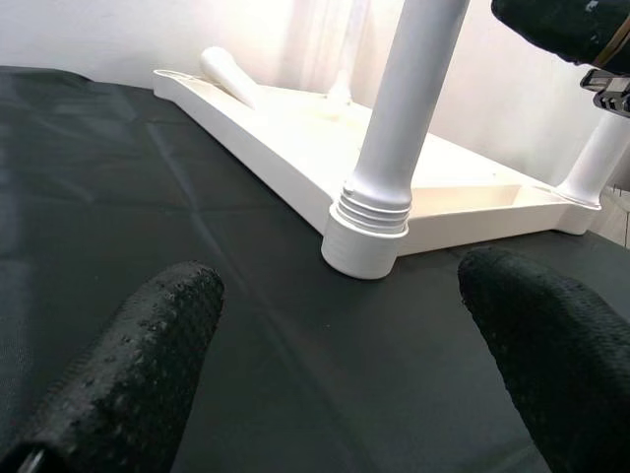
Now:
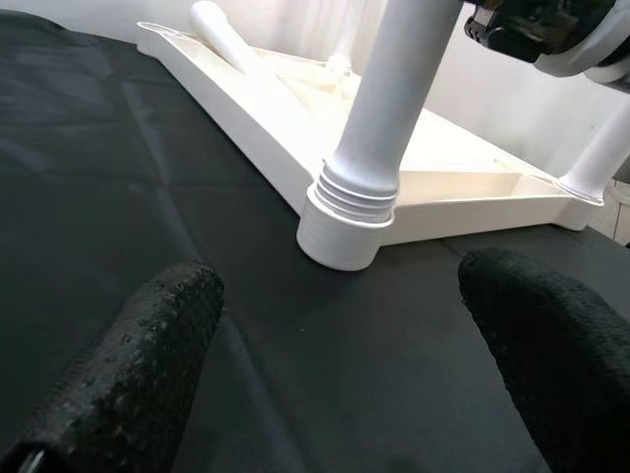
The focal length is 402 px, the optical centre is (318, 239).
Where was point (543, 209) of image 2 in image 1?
[546, 217]
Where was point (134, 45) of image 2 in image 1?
[151, 91]
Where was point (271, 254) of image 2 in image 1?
[299, 267]
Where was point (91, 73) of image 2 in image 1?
[117, 117]
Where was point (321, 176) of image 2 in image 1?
[341, 195]
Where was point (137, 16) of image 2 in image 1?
[151, 64]
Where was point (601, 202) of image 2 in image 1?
[599, 206]
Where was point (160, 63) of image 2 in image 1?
[176, 105]
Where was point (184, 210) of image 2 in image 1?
[218, 232]
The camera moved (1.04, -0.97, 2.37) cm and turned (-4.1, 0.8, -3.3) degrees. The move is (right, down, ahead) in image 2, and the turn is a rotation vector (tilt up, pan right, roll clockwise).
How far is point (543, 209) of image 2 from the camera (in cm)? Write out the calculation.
In image 1: (546, 217)
Lens distortion: small
Without the rotation = (546, 217) rotated by (4.1, -0.8, 3.3) degrees = (542, 201)
Disparity in y = 201 − 209 = -8 px, too small to triangulate
Depth by eye ≈ 41.1 cm
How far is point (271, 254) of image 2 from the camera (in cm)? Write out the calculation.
In image 1: (299, 267)
Lens distortion: small
Without the rotation = (299, 267) rotated by (4.1, -0.8, 3.3) degrees = (293, 237)
Disparity in x = 293 − 271 = 22 px
Pixels from centre = 293 − 318 = -25 px
Depth = (focal length × move right − pixels from centre × move ahead) ÷ disparity = (402 × 1.04 − (-25) × 2.37) ÷ 22 = (418.08 − (-59.25)) ÷ 22 = 477.33 ÷ 22 = 21.7 cm
